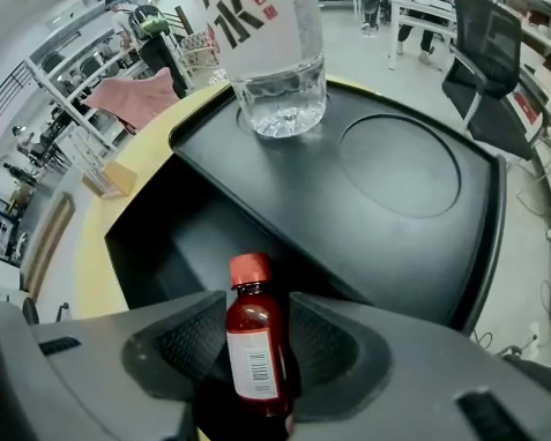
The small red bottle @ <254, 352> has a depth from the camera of 4 inches.
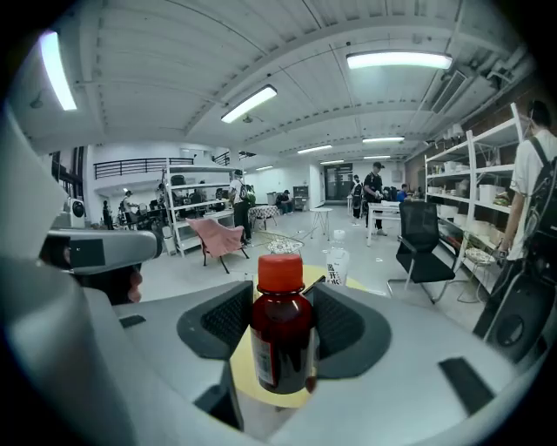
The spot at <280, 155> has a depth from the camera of 202 inches.
